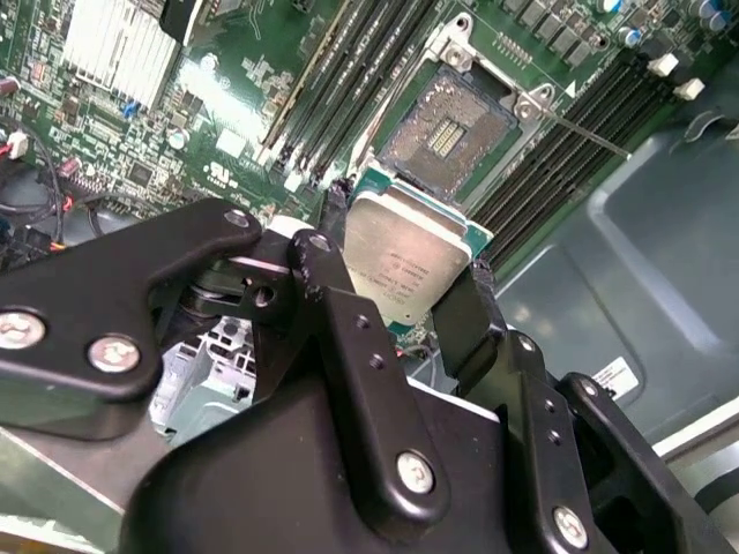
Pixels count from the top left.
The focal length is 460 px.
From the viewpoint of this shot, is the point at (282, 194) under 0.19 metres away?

no

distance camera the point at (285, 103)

0.236 metres

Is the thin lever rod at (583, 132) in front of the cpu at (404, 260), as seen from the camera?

no

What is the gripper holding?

a computer processor

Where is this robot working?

over a green circuit board inside an open computer

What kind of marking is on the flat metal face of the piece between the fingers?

faint lines of printed text

